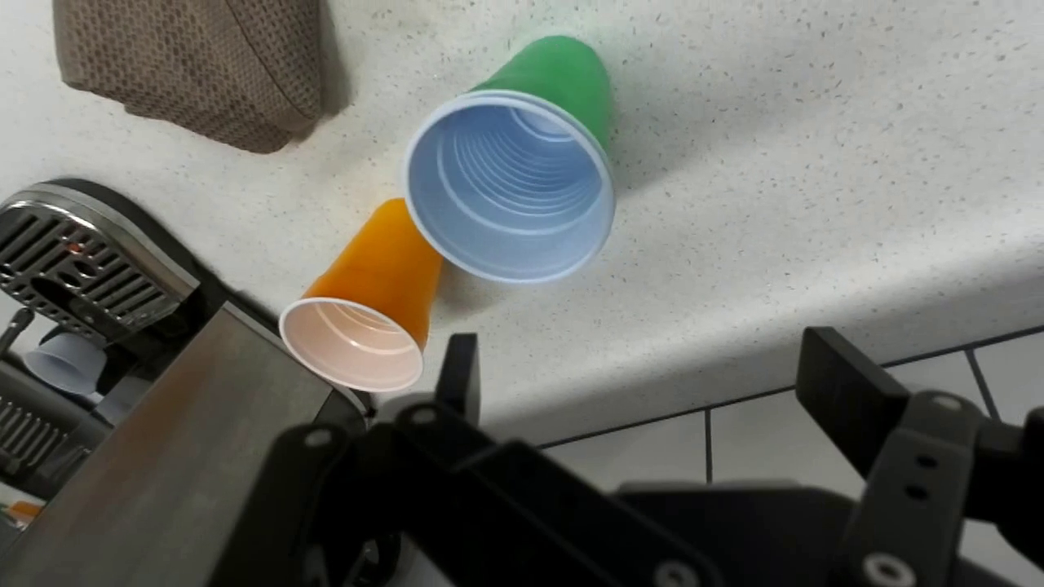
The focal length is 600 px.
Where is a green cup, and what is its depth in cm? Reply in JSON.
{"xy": [506, 169], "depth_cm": 30.4}
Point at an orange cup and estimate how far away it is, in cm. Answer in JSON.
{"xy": [353, 327], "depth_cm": 38.6}
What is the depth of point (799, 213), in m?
0.384
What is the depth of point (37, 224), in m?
0.468
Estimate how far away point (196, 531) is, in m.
0.460
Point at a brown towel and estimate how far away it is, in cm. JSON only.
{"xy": [205, 63], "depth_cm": 32.8}
